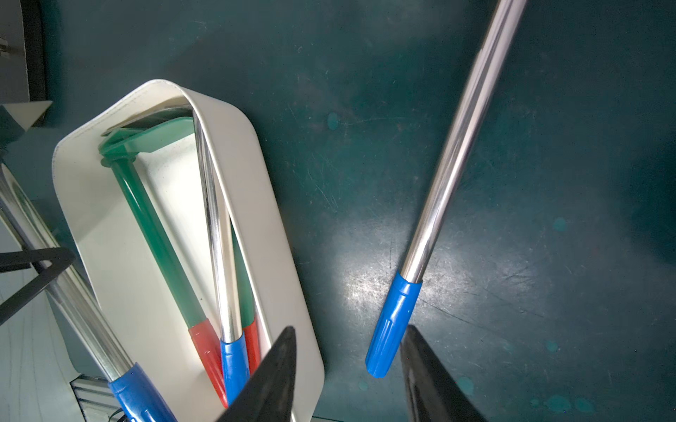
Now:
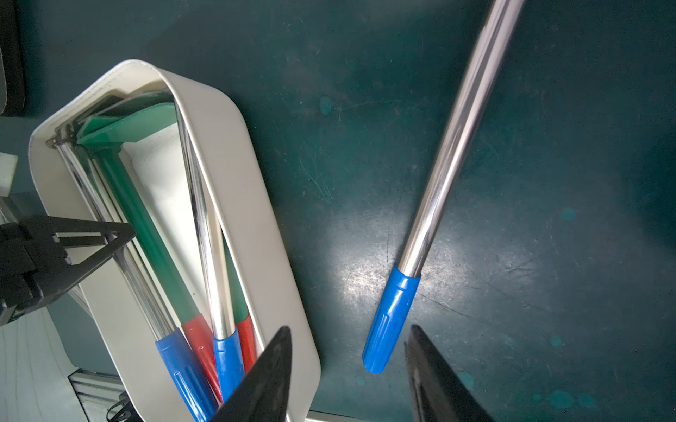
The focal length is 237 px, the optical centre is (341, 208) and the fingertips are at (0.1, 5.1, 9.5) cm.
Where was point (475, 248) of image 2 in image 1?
[474, 256]
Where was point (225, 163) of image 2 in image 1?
[239, 174]
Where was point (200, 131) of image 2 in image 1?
[217, 142]
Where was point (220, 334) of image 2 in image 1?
[228, 337]
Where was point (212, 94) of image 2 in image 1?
[228, 109]
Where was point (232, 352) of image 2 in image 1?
[239, 355]
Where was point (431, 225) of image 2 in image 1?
[431, 234]
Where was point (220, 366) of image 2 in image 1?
[227, 369]
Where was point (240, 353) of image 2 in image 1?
[246, 357]
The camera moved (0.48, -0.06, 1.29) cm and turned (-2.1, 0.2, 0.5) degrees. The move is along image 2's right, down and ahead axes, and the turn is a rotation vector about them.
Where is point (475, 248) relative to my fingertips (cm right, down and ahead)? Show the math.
In image 1: (474, 256)
Lens distortion: small
With the camera's turn undone = (474, 256) rotated by (2.1, -0.2, -0.5) degrees = (472, 246)
Disparity in x = 472 - 475 = -3 px, too small to triangulate
Depth by eye ~ 20.3 cm
Right of the camera ~ 11.5 cm
Down from the camera ~ 3.2 cm
Offset = (right, down, depth) - fingertips = (11.5, 3.2, 20.3) - (0.1, 5.1, 9.5) = (11.4, -1.9, 10.8) cm
Between the fingers? no
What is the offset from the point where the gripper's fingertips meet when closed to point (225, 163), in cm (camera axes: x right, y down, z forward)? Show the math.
In image 1: (239, 174)
Lens distortion: small
With the camera's turn undone = (239, 174) rotated by (2.1, -0.2, -0.5) degrees = (237, 166)
Disparity in x = 237 - 225 = 12 px
Pixels from centre = 237 - 341 = -104 px
Depth = (focal length * move right - pixels from centre * move ahead) / disparity = (237 * 0.48 - (-104) * 1.29) / 12 = (113.76 - (-134.16)) / 12 = 247.92 / 12 = 20.7 cm
Right of the camera ~ -10.1 cm
Down from the camera ~ -3.6 cm
Offset = (right, down, depth) - fingertips = (-10.1, -3.6, 20.7) - (0.1, 5.1, 9.5) = (-10.2, -8.7, 11.2) cm
Between the fingers? no
